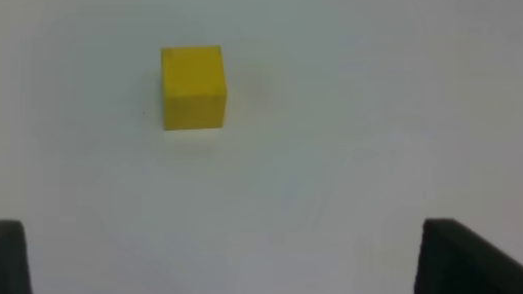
Along the tool's pointing axis, how far past the tip is the yellow block in m? Round it.
about 0.25 m
